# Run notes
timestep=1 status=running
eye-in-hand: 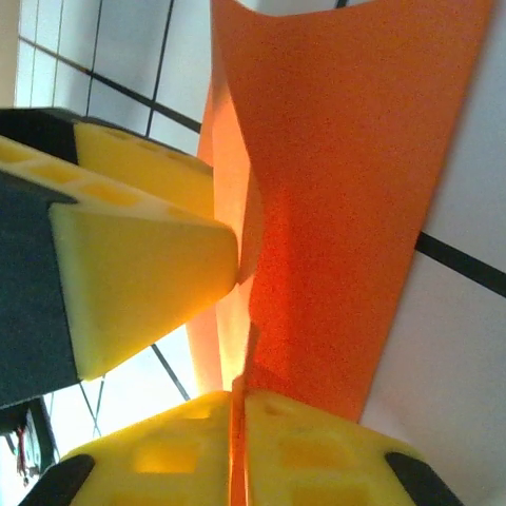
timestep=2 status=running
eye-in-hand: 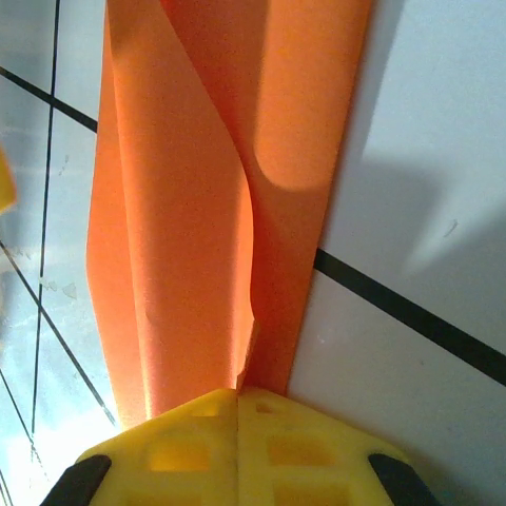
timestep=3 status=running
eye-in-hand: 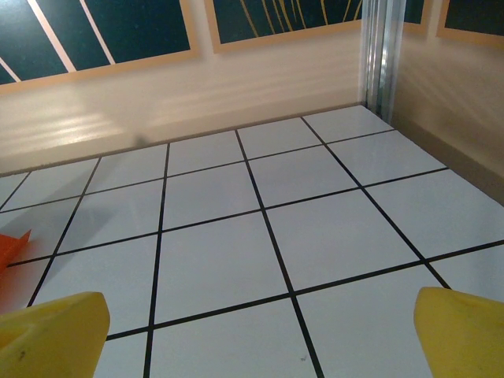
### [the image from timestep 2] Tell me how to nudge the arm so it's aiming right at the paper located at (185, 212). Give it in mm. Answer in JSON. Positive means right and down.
{"right_mm": -12, "down_mm": -39}

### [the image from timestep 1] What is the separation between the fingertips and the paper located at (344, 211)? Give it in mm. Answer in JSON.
{"value_mm": 54}

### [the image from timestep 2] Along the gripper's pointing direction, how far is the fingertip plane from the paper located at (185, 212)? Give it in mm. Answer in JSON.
{"value_mm": 22}

